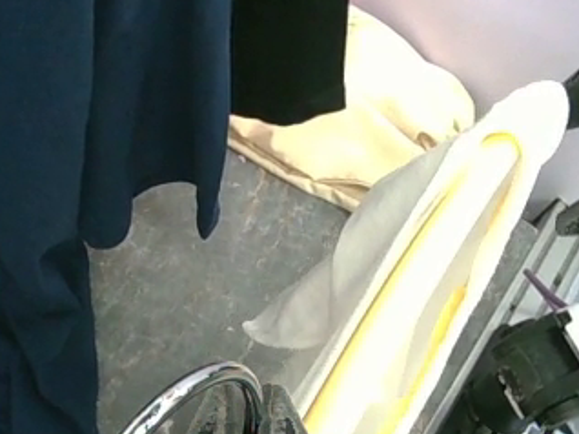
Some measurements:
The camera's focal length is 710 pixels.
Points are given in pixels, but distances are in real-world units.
| range the spot at column 461, row 409 to the spot at column 28, row 427 | 0.40 meters |
| the spot at column 121, row 177 to the spot at column 345, row 113 dist | 0.38 meters |
| farther object (the spot at column 159, row 108 | the spot at column 461, row 409) | the spot at column 461, row 409 |
| camera-nearest of the spot at column 286, row 64 and the spot at column 46, row 199 | the spot at column 46, row 199 |
| real distance the spot at column 159, row 108 to the spot at column 46, row 199 | 0.09 meters |
| the spot at column 28, row 427 camera depth | 0.53 meters |
| sensor-to-spot at column 121, row 177 distance | 0.47 meters |
